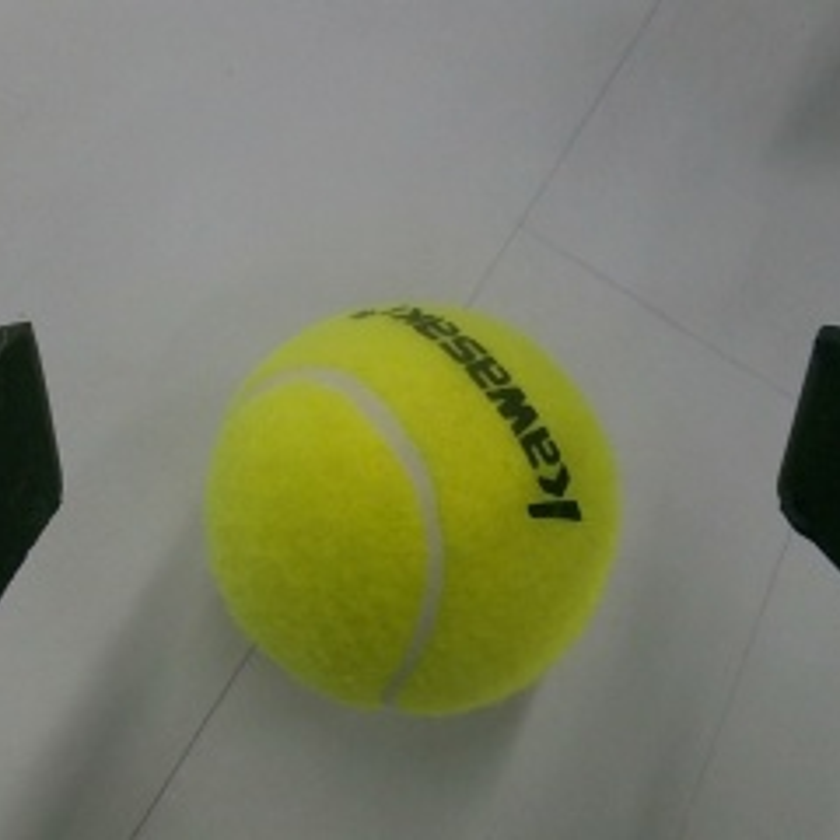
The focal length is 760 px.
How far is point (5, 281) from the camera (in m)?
0.161
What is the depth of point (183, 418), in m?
0.159
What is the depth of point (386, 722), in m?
0.147
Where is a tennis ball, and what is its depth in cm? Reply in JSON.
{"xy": [414, 481], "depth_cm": 9.6}
